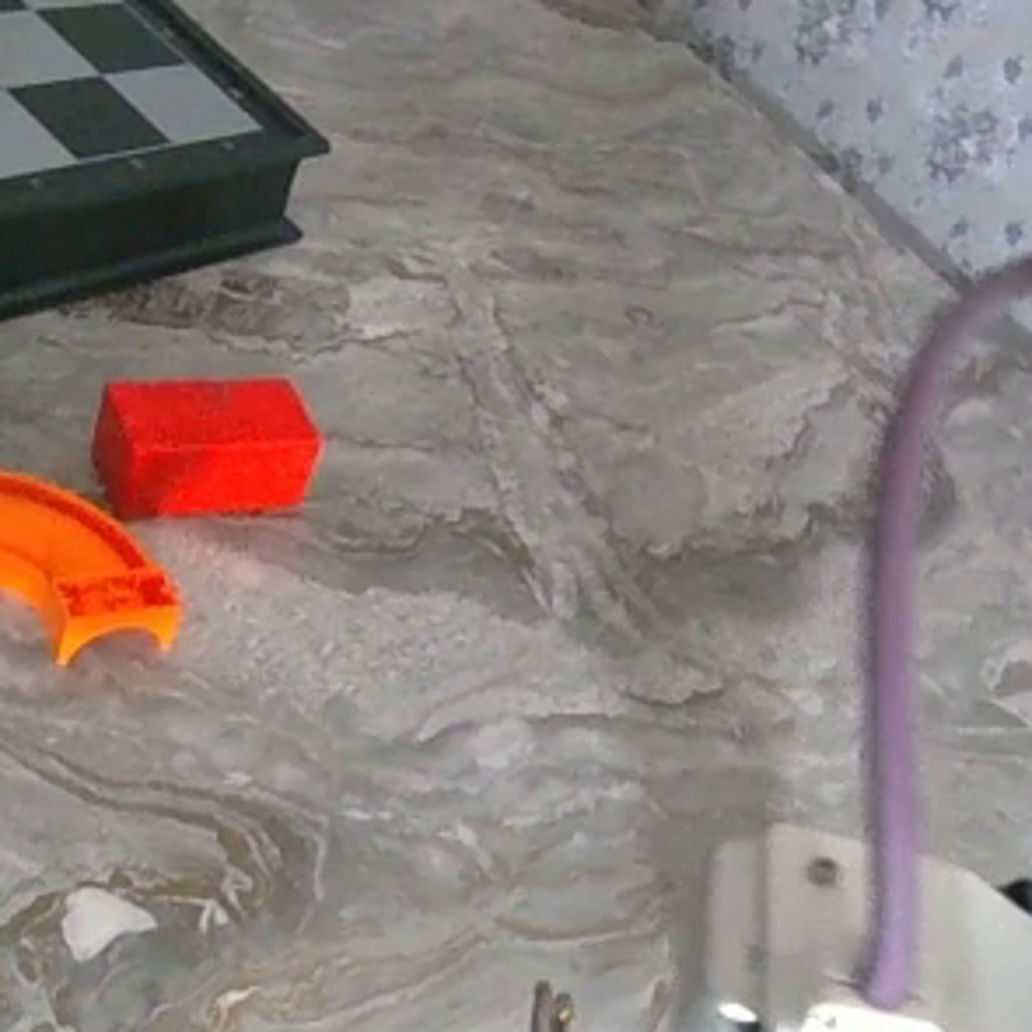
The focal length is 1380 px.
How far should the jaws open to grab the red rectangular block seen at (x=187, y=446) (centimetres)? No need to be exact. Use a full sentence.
Width-wise, the red rectangular block seen at (x=187, y=446) comes in at 4 cm.

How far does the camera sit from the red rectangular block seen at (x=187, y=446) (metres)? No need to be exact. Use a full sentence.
The estimated depth of the red rectangular block seen at (x=187, y=446) from the camera is 0.40 m.

